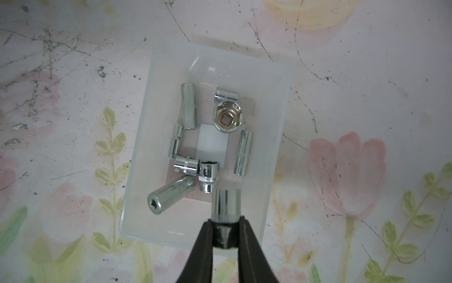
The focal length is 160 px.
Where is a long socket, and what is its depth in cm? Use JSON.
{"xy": [171, 193], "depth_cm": 15.6}
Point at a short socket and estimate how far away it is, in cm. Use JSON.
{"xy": [209, 167], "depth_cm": 16.9}
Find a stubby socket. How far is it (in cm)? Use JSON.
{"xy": [175, 146], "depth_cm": 18.1}
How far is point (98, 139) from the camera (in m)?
0.188
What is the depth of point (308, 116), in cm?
20.0
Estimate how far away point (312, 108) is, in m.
0.200
